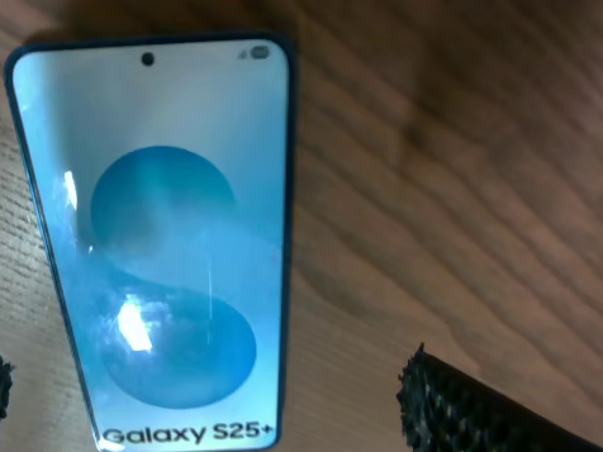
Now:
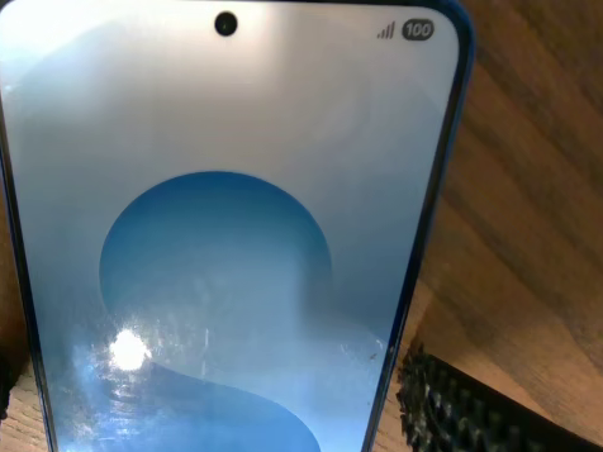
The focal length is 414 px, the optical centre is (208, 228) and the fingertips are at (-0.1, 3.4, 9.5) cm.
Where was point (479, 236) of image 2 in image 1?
[337, 174]
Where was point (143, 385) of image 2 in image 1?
[129, 292]
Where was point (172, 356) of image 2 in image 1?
[142, 269]
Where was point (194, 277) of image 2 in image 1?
[149, 212]
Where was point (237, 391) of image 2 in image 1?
[191, 293]
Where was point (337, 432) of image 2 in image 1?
[260, 312]
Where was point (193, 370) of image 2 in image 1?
[161, 281]
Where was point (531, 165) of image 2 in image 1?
[360, 124]
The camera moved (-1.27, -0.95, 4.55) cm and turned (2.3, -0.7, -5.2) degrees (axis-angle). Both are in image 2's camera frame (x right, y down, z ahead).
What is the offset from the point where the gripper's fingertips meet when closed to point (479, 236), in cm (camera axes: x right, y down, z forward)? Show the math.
Match in image 1: (337, 174)
Lens distortion: small
With the camera's turn undone = (337, 174) rotated by (-2.3, 0.7, 5.2) degrees = (346, 203)
Shift in x = 346 − 479 = -133 px
Pixels from centre = 346 − 208 = 138 px
Depth = (focal length × move right − pixels from centre × move ahead) / shift = (414 × (-1.27) − 138 × 4.55) / (-133) = (-525.78 − 627.9) / (-133) = -1153.68 / (-133) = 8.7 cm
Right of the camera = (x − centre x) × depth / focal length = (479 − 208) × 8.7 / 414 = 5.7 cm
Down from the camera = (y − centre y) × depth / focal length = (236 − 228) × 8.7 / 414 = 0.2 cm
From the fingertips = (right, down, depth) − fingertips = (5.7, 0.2, 8.7) − (-0.1, 3.4, 9.5) = (5.8, -3.2, -0.8) cm
Between the fingers? no
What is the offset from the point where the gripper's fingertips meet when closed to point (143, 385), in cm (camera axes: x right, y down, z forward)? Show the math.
Match in image 1: (129, 292)
Lens distortion: small
With the camera's turn undone = (129, 292) rotated by (-2.3, 0.7, 5.2) degrees = (127, 302)
Shift in y = 302 − 385 = -83 px
Pixels from centre = 302 − 228 = 74 px
Depth = (focal length × move down − pixels from centre × move ahead) / shift = (414 × (-0.95) − 74 × 4.55) / (-83) = (-393.3 − 336.7) / (-83) = -730 / (-83) = 8.8 cm
Right of the camera = (x − centre x) × depth / focal length = (143 − 208) × 8.8 / 414 = -1.4 cm
Down from the camera = (y − centre y) × depth / focal length = (385 − 228) × 8.8 / 414 = 3.3 cm
From the fingertips = (right, down, depth) − fingertips = (-1.4, 3.3, 8.8) − (-0.1, 3.4, 9.5) = (-1.3, -0.1, -0.7) cm
Between the fingers? yes
